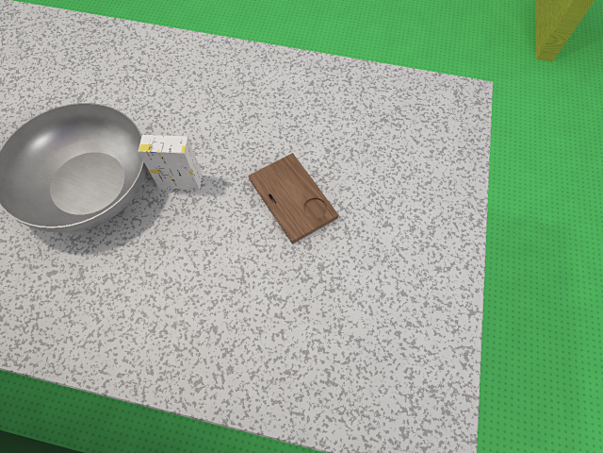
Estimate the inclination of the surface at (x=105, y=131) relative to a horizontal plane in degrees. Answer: 40
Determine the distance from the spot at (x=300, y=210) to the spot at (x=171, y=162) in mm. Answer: 203
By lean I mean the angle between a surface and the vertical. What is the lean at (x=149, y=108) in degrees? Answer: 90
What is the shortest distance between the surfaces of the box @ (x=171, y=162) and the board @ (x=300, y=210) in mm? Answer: 78
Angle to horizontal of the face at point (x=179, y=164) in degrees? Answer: 90
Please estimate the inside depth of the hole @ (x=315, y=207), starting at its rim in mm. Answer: 5
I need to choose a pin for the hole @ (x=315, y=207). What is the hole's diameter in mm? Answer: 36
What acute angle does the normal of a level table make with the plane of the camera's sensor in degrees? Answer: 64
